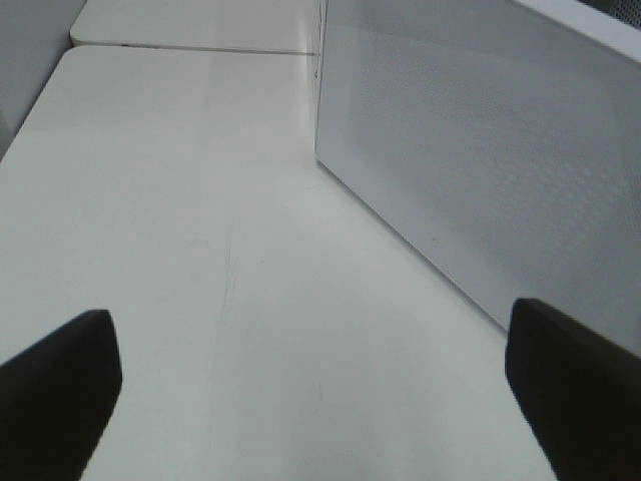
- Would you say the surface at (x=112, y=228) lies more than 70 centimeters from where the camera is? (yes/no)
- No.
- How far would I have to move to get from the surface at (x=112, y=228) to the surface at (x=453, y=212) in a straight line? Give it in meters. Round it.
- 0.32 meters.
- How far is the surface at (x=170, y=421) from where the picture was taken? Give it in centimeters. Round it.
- 36 centimeters.
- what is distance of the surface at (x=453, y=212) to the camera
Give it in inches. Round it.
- 16 inches.
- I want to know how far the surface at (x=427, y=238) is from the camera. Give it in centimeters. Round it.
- 46 centimeters.
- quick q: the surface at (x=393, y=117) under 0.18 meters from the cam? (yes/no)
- No.
